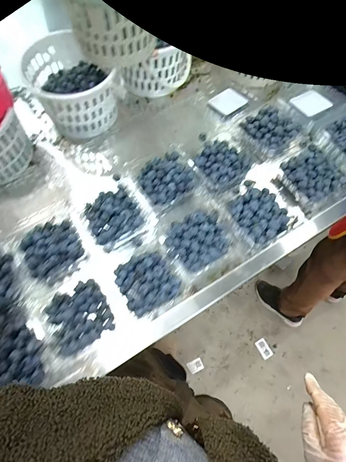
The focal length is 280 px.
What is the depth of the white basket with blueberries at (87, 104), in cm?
58.9
